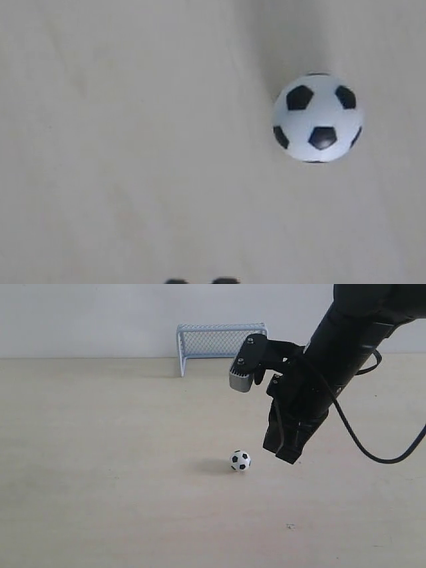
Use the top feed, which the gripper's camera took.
Let's figure out how wide the ball at (x=318, y=117) is. I need it in millimetres. Format: JSON -> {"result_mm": 35}
